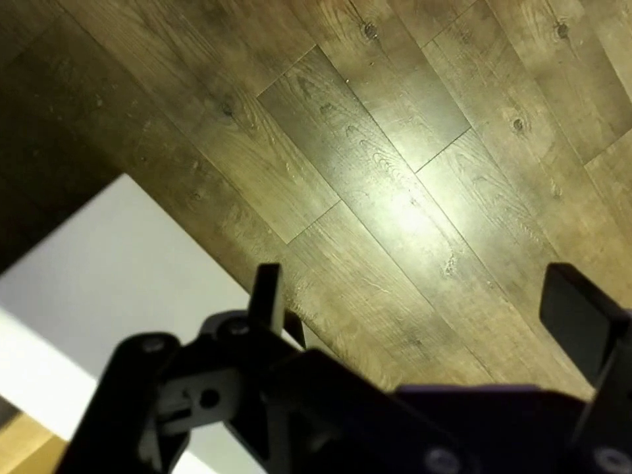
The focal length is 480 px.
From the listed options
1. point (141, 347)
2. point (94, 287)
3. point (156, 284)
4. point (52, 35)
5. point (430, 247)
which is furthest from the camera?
point (430, 247)

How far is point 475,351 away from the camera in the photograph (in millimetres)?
1138

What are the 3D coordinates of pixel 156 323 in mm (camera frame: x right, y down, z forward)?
(-203, 110, 618)

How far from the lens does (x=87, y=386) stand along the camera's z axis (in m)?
0.472

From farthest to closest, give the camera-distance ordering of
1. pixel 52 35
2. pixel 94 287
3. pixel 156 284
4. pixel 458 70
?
pixel 458 70, pixel 52 35, pixel 156 284, pixel 94 287

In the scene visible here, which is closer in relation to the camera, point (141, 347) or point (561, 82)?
point (141, 347)

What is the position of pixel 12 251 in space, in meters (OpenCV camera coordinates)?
(-0.567, 0.027, 0.915)

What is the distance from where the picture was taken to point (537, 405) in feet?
0.302

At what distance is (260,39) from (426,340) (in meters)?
0.732

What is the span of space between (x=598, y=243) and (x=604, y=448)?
1.169m

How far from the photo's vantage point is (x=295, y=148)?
92.6 cm

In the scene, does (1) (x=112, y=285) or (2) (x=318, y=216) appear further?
(2) (x=318, y=216)

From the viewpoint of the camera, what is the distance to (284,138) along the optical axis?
918 millimetres

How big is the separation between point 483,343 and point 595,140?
510 mm

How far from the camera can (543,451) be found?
3.19 inches

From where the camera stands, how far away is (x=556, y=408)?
0.092 m

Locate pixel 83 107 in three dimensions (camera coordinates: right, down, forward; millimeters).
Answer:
(-405, -226, 851)

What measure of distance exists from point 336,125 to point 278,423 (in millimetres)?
864

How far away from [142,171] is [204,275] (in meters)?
0.234

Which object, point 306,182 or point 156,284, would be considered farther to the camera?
point 306,182

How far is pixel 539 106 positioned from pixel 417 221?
1.086ft

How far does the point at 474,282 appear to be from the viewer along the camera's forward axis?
107.5 cm

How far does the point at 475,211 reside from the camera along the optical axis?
101.8 cm
